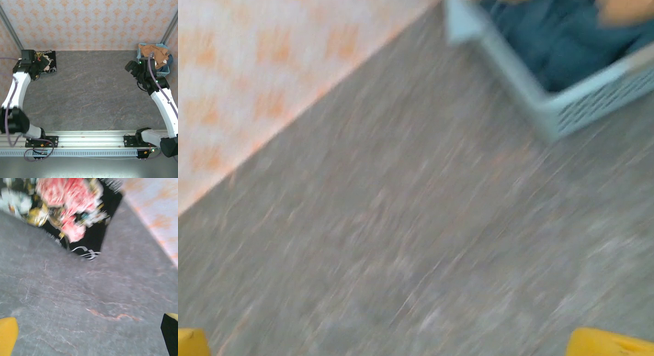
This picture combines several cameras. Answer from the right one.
Quick sanity check: is the basket located at <584, 104> closer than 500mm to the end effector tips? -> Yes.
Quick sanity check: is the dark blue t-shirt located at <566, 39> closer than 800mm to the end effector tips? -> Yes.
